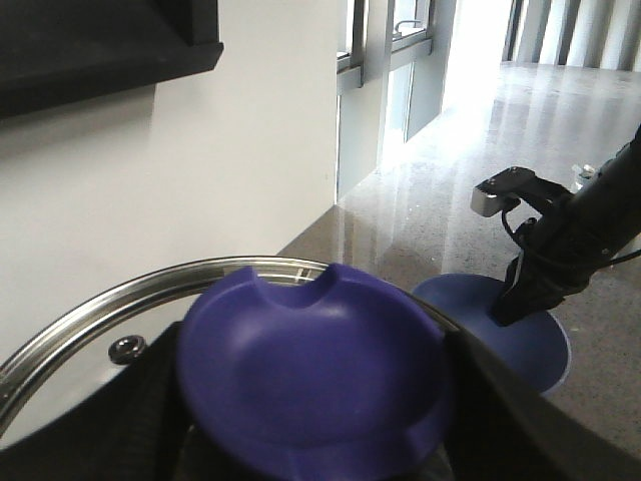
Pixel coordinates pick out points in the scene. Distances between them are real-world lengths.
Query: how far is it the spot at (211, 427) to the spot at (546, 226)
Result: The distance separating the spot at (211, 427) and the spot at (546, 226) is roughly 413 mm.
Query: So how far away from us is the spot at (382, 168) in this picture?
Result: The spot at (382, 168) has a depth from the camera of 1036 mm.
Query: Work out whether the spot at (93, 88) or the spot at (270, 439) is the more distant one.
Result: Checking the spot at (93, 88) against the spot at (270, 439), the farther from the camera turns out to be the spot at (93, 88).
Query: Give me the depth of the spot at (211, 427).
Result: The spot at (211, 427) sits 83 mm from the camera.
Query: distance camera the spot at (460, 352)
Result: The spot at (460, 352) sits 97 mm from the camera.
